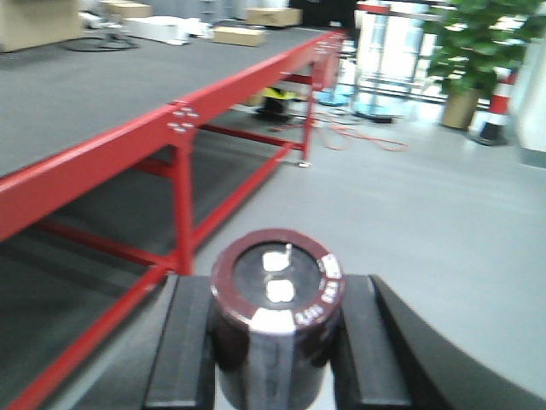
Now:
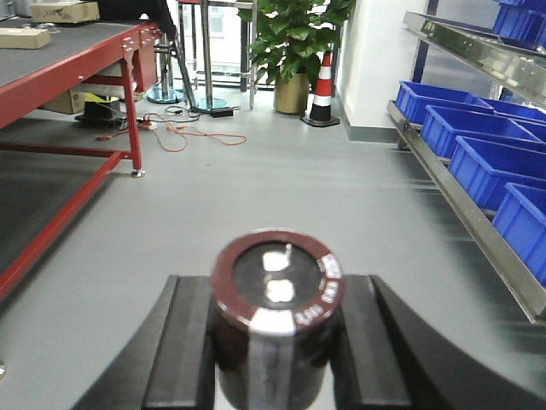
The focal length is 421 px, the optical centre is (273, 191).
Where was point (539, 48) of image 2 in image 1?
out of view
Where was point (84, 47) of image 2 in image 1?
[286, 47]
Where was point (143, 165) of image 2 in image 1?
[308, 156]
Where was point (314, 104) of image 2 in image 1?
[486, 122]
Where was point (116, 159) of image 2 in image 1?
[287, 149]
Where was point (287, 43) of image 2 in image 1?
[468, 58]
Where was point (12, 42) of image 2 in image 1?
[233, 39]
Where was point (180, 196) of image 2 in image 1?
[337, 187]
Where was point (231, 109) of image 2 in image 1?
[395, 117]
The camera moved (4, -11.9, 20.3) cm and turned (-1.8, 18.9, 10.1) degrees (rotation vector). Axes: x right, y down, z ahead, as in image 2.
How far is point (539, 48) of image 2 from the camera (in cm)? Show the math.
In image 1: out of view, so can't triangulate
Depth by eye ≈ 212.2 cm
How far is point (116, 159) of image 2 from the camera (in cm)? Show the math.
In image 1: (287, 149)
Lens distortion: small
With the camera's turn undone = (287, 149) rotated by (1.8, -18.9, -10.1) degrees = (135, 144)
Shift in x = 135 - 116 = 19 px
Pixels from centre = 135 - 273 = -138 px
Depth = (focal length · move right - pixels from centre · move ahead) / shift = (421 · 4 - (-138) · 20.3) / 19 = (1684 - (-2801.4)) / 19 = 4485.4 / 19 = 236.1 cm
